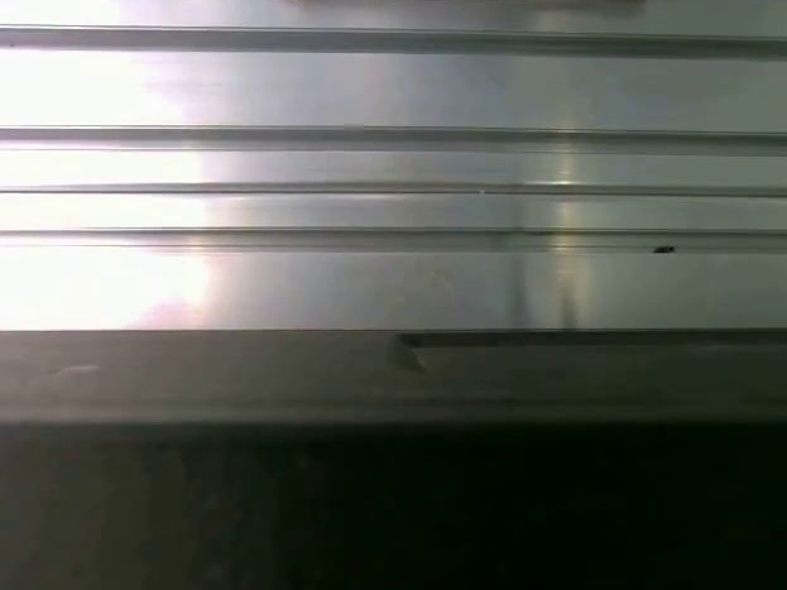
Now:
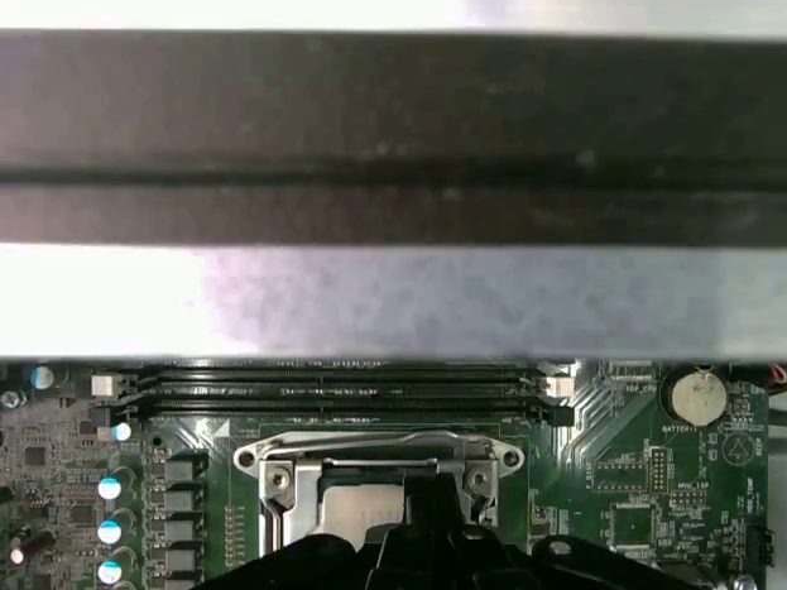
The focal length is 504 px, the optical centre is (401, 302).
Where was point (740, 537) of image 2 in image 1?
out of view
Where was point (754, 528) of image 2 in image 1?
out of view
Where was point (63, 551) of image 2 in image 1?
out of view
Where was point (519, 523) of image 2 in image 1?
out of view
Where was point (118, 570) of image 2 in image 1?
out of view
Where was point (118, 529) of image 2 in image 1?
out of view
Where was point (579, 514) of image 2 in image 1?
out of view
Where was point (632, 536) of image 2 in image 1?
out of view
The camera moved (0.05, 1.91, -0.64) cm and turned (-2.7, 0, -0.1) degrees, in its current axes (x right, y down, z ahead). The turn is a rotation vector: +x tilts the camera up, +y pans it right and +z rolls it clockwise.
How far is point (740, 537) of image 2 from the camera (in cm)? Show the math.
In image 1: out of view, so can't triangulate
Depth by eye ≈ 18.3 cm
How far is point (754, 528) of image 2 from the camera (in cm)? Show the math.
In image 1: out of view, so can't triangulate
Depth by eye ≈ 18.1 cm
